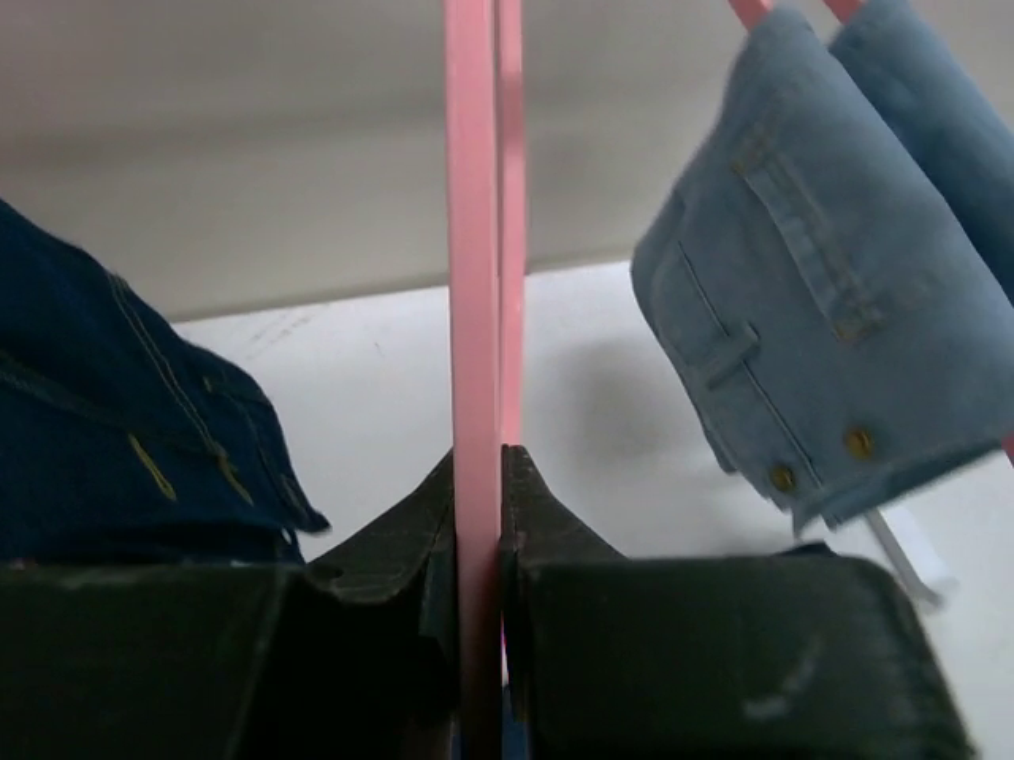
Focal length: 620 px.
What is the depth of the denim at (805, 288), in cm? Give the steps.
Real size ≈ 20.8 cm
Opposite edges: (708, 138), (929, 480)
Apparent size = √((929 - 708)² + (480 - 138)²) = 407 px
Depth = focal length × real size / apparent size = 620 × 20.8 / 407 = 31.7 cm
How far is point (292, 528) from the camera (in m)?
0.359
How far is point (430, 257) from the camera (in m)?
0.661
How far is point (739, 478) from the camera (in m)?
0.609
